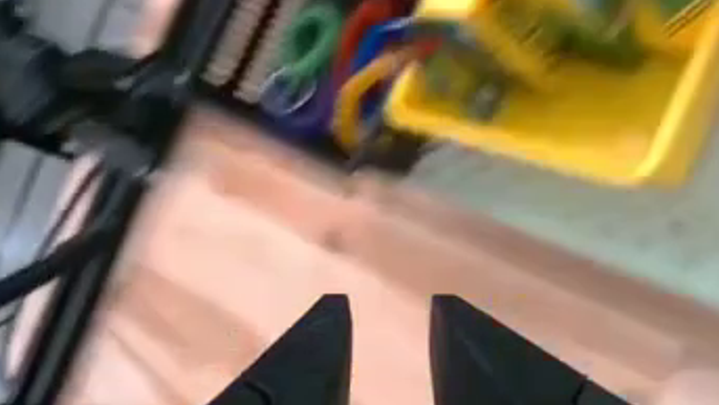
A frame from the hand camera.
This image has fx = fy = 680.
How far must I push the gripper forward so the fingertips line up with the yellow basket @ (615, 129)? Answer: Approx. 0.158 meters.
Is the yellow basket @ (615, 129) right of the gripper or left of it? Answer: Right.
